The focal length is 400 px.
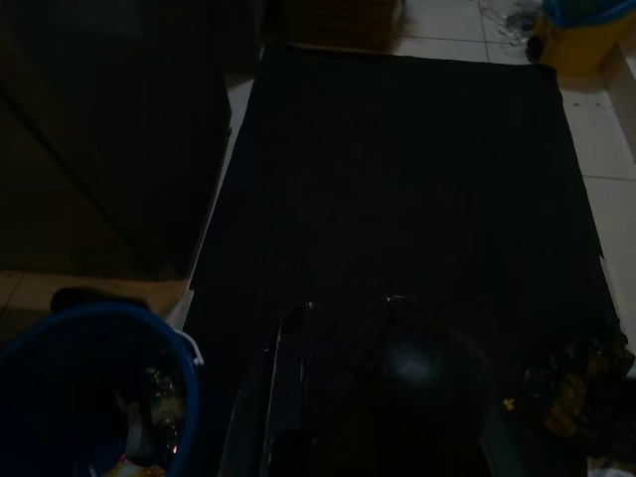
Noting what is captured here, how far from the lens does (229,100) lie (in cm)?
97.3

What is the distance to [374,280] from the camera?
81.1cm

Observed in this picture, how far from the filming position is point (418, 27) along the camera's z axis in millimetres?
1241

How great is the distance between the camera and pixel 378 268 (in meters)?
0.824

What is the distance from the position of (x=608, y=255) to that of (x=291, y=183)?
0.704m

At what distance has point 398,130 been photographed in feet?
3.319

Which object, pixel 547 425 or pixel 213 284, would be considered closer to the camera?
pixel 547 425

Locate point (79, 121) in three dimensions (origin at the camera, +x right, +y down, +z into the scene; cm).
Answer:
(-26.3, -12.4, 43.9)

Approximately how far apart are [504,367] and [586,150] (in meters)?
0.617

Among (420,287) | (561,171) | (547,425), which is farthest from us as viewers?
(561,171)

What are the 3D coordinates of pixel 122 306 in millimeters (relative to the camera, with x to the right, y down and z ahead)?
(-249, 93, 509)

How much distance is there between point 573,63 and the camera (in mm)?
1089

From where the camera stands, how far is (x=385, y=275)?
32.16 inches

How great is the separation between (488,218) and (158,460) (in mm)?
784

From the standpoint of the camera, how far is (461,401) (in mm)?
77

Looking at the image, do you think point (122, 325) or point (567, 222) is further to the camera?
point (567, 222)

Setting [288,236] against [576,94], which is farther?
[576,94]

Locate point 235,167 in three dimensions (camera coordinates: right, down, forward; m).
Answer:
(-0.197, -0.158, 0.951)

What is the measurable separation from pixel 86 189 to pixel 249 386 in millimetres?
549

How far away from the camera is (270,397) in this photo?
0.231 ft

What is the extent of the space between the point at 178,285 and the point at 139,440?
28.5cm

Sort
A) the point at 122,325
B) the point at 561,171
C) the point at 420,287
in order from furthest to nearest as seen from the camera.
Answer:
the point at 561,171
the point at 420,287
the point at 122,325

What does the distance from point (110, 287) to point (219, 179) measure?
326 mm
